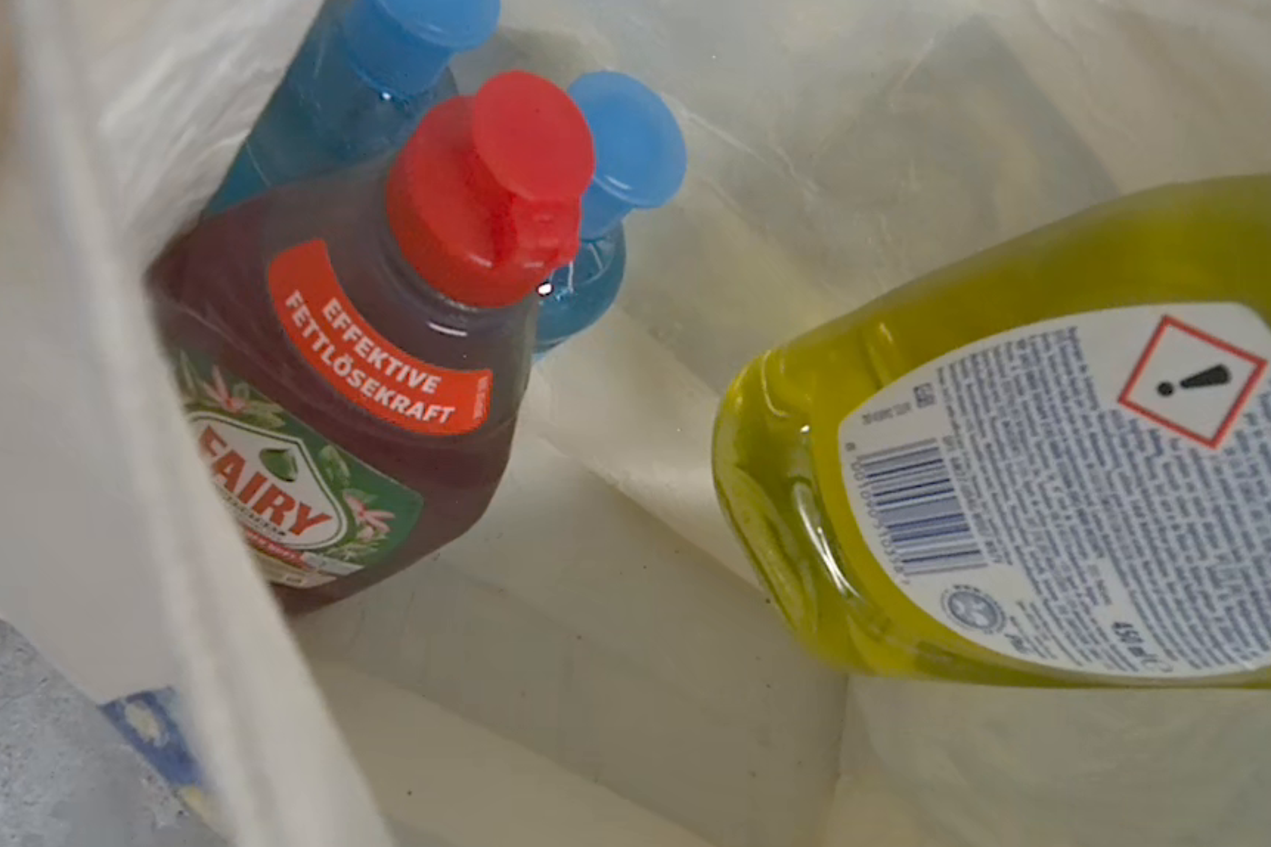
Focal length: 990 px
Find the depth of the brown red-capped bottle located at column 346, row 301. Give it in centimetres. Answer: About 16.9 cm from the camera.
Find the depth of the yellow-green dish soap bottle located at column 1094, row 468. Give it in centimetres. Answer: About 17.7 cm from the camera.
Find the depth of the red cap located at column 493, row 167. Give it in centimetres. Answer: About 14.2 cm from the camera.
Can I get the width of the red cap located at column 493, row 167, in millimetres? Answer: Maybe 34 mm.
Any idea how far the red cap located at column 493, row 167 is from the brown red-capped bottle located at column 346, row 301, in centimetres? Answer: They're about 4.1 cm apart.
